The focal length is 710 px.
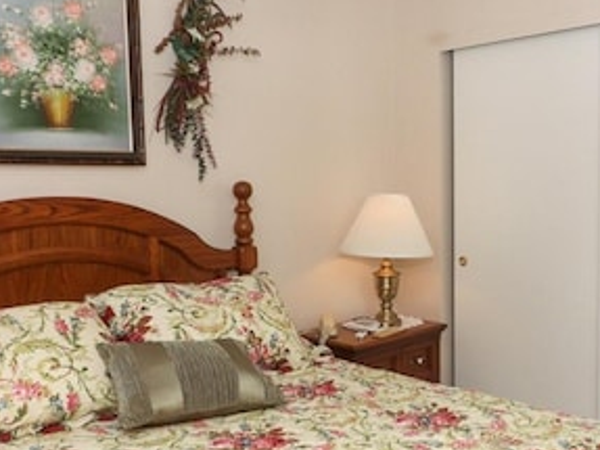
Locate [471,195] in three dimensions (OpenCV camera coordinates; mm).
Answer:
(824, -142, 3333)

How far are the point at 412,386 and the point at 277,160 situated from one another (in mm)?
1333

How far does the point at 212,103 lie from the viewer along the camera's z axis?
2973mm

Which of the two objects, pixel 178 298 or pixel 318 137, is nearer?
pixel 178 298

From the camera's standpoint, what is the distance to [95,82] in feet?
8.71

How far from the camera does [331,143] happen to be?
3396 millimetres

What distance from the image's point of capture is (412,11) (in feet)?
11.5

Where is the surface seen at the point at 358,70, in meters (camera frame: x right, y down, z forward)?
(0.30, -0.76, 3.50)

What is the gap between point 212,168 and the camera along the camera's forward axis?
2990 millimetres

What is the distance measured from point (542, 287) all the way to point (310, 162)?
47.4 inches

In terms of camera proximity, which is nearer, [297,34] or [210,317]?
[210,317]

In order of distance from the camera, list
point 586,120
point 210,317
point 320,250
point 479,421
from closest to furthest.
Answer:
point 479,421, point 210,317, point 586,120, point 320,250

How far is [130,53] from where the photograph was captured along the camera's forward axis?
2.73 m

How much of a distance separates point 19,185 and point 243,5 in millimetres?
1158

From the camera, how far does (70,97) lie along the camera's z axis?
260 centimetres

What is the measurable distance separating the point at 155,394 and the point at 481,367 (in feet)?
6.19

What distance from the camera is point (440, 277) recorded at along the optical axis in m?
3.48

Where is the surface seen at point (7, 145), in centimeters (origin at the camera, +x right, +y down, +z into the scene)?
(-91, -25, 249)

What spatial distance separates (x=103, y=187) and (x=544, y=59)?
6.12ft

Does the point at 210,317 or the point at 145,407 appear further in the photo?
the point at 210,317

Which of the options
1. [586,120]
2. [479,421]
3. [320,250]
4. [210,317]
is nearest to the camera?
[479,421]

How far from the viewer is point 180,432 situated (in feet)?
6.29

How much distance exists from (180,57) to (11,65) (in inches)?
23.0
